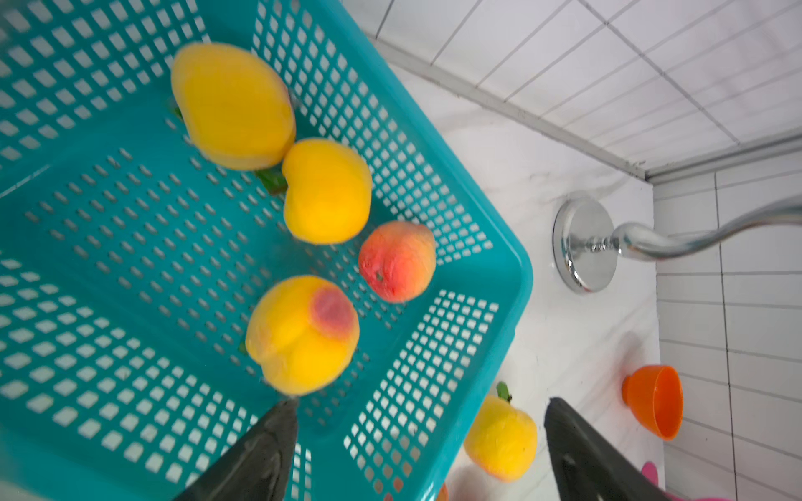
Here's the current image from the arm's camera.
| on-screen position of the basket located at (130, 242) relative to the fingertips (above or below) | above |
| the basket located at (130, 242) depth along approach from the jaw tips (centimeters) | 12 |
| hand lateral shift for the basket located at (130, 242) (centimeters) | 21 left |
